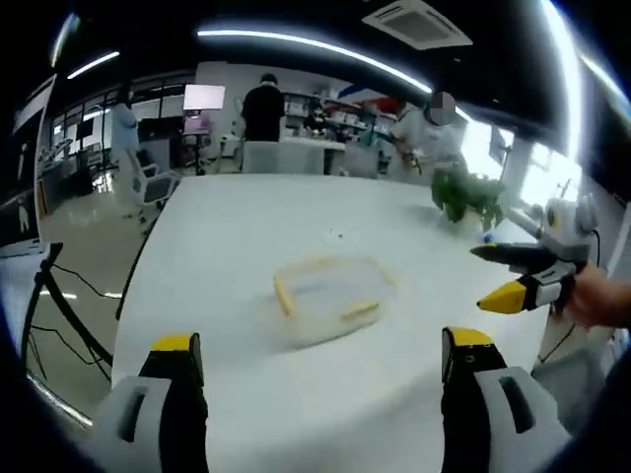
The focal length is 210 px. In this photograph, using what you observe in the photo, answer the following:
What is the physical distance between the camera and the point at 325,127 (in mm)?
4539

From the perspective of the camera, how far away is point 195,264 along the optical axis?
0.364 meters

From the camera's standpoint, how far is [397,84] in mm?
4319

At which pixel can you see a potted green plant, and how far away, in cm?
(464, 191), 64.3 cm

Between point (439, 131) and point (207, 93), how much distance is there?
8.789 ft

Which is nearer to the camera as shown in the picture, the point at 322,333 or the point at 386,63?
the point at 322,333

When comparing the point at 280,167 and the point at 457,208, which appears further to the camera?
the point at 280,167

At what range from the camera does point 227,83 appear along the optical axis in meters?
3.286

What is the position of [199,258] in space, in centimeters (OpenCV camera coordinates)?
(-25.4, 4.8, 38.1)

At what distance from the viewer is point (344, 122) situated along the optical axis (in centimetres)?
464.5

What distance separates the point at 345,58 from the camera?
364.5 centimetres

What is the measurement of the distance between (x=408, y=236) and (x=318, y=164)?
695 millimetres

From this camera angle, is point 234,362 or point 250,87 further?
point 250,87

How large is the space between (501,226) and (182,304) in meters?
1.670

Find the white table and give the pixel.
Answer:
[247, 227]

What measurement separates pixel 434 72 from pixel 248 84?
4.267 meters

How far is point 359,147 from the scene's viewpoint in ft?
7.978

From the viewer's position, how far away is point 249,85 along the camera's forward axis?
355.2 cm

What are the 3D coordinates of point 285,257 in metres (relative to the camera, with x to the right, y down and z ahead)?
(-0.077, 0.047, 0.438)

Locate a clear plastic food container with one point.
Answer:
(329, 296)
